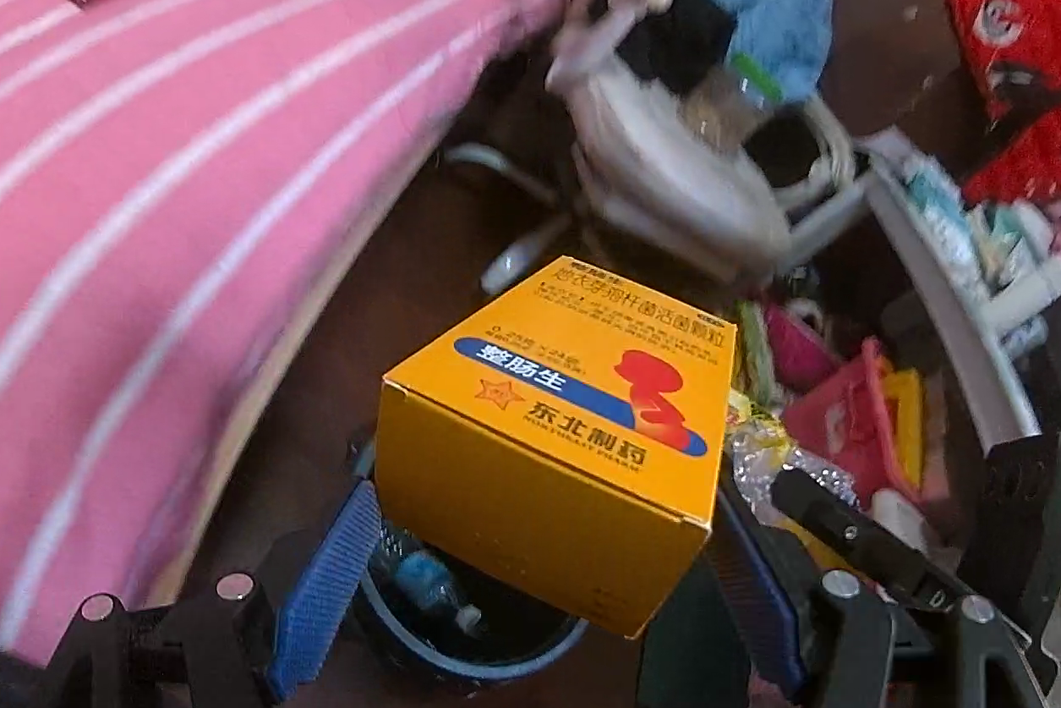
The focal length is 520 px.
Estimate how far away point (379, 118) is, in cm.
41.8
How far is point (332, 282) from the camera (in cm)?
53.0
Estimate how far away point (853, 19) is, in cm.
106.5
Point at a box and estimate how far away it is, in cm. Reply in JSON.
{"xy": [549, 442], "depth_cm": 9.6}
